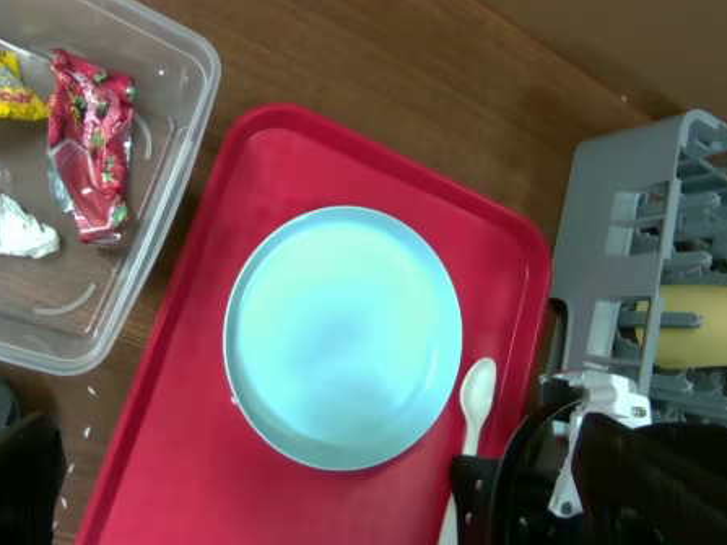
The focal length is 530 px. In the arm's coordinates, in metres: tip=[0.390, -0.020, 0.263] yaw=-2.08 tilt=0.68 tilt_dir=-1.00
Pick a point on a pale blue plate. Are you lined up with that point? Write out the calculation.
Pale blue plate: pixel (342, 319)
Spot straight below the gripper: (169, 354)
Error right in the image ≈ 0.122 m
Error up in the image ≈ 0.025 m
Image right, in the arm's axes = (cos(yaw), sin(yaw)) = (cos(-2.08), sin(-2.08)) = (-0.487, -0.873)
Image up, in the arm's axes = (-sin(yaw), cos(yaw)) = (0.873, -0.487)
Move = error right · image right + error up · image up = 0.122 · (-0.487, -0.873) + 0.025 · (0.873, -0.487) = (-0.038, -0.119) m
Goal = tip + move = (0.390, -0.020) + (-0.038, -0.119) = (0.352, -0.139) m
Distance to move = √((-0.038)² + (-0.119)²) = 0.125 m
Lined up (within 0.02 m)? 0.125 ≥ 0.02, so no
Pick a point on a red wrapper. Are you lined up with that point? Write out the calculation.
Red wrapper: pixel (91, 100)
Spot straight below the gripper: (169, 354)
Error right in the image ≈ -0.057 m
Error up in the image ≈ 0.158 m
Image right, in the arm's axes = (cos(yaw), sin(yaw)) = (cos(-2.08), sin(-2.08)) = (-0.487, -0.873)
Image up, in the arm's axes = (-sin(yaw), cos(yaw)) = (0.873, -0.487)
Move = error right · image right + error up · image up = -0.057 · (-0.487, -0.873) + 0.158 · (0.873, -0.487) = (0.166, -0.027) m
Goal = tip + move = (0.390, -0.020) + (0.166, -0.027) = (0.556, -0.047) m
Distance to move = √(0.166² + (-0.027)²) = 0.168 m
Lined up (within 0.02 m)? 0.168 ≥ 0.02, so no
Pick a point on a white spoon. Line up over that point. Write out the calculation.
White spoon: pixel (478, 381)
Spot straight below the gripper: (169, 354)
Error right in the image ≈ 0.240 m
Error up in the image ≈ -0.023 m
Image right, in the arm's axes = (cos(yaw), sin(yaw)) = (cos(-2.08), sin(-2.08)) = (-0.487, -0.873)
Image up, in the arm's axes = (-sin(yaw), cos(yaw)) = (0.873, -0.487)
Move = error right · image right + error up · image up = 0.240 · (-0.487, -0.873) + (-0.023) · (0.873, -0.487) = (-0.137, -0.198) m
Goal = tip + move = (0.390, -0.020) + (-0.137, -0.198) = (0.253, -0.218) m
Distance to move = √((-0.137)² + (-0.198)²) = 0.241 m
Lined up already (within 0.02 m)? 0.241 ≥ 0.02, so no
